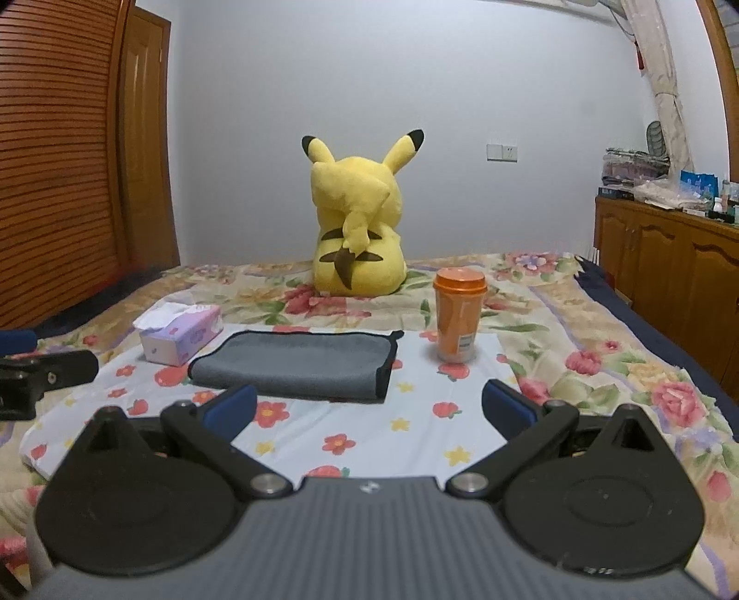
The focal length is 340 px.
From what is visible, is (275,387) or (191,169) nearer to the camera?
(275,387)

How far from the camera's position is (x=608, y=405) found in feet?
1.273

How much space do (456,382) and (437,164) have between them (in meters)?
1.490

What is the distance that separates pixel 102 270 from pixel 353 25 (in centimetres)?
172.2

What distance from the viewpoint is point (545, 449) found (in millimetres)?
66

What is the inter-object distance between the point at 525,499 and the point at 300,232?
1922 millimetres

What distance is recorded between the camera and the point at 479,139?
159.9 centimetres

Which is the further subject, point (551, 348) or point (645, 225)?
point (645, 225)

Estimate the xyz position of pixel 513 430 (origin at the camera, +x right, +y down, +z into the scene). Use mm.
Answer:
(48, 43, 103)

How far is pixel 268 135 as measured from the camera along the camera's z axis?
5.536 feet

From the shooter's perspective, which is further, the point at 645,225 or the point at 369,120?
the point at 369,120

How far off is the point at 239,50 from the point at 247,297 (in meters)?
1.660

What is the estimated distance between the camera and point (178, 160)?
1.775 m

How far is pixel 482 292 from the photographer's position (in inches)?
18.54

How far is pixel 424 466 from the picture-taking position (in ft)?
1.047

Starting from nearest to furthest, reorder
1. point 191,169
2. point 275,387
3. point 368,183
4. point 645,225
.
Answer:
point 275,387 < point 368,183 < point 645,225 < point 191,169

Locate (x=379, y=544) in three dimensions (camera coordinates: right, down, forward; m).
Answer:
(0.001, 0.035, 0.041)

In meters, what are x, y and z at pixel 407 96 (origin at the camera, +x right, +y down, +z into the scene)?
(0.183, -1.089, 1.558)

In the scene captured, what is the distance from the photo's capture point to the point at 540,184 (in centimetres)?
163.4

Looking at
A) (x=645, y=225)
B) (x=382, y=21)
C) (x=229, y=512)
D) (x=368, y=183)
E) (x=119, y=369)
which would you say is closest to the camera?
(x=229, y=512)

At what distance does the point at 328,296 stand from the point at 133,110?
67.73 inches

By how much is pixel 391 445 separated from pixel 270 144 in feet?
5.939

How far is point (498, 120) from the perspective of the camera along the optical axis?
60.85 inches
